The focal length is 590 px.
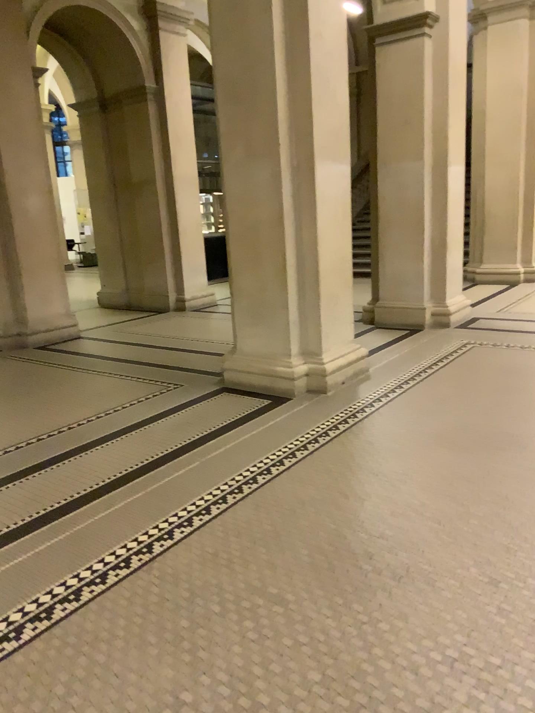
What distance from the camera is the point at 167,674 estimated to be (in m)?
1.85

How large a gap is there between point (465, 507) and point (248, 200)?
2.77 m

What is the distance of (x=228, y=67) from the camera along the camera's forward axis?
432cm

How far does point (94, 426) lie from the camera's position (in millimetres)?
4145

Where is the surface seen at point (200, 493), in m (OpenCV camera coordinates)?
(-0.34, 0.75, 3.06)

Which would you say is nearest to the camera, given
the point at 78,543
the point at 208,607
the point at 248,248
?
the point at 208,607

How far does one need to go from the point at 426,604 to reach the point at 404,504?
73 cm

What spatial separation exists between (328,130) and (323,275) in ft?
3.48

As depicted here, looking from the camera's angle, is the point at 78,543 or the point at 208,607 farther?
the point at 78,543

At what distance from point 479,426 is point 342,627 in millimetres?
2027

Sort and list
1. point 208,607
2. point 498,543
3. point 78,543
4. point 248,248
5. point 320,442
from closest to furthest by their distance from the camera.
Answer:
1. point 208,607
2. point 498,543
3. point 78,543
4. point 320,442
5. point 248,248

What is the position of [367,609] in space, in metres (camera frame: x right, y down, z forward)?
(0.36, 0.92, 2.08)

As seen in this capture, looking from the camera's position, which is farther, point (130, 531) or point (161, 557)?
point (130, 531)

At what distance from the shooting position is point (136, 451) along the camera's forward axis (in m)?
3.65

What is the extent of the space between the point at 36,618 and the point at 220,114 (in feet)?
11.9

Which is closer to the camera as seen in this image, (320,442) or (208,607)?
(208,607)

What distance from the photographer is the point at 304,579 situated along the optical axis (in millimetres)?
2279

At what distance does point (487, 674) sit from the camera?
1.78 metres

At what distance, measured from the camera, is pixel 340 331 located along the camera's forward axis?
491 centimetres

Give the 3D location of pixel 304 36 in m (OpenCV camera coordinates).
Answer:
(0.26, -2.20, 4.14)

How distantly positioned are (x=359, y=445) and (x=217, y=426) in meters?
1.00

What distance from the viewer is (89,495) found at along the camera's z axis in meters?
3.09

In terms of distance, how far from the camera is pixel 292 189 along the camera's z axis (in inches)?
171
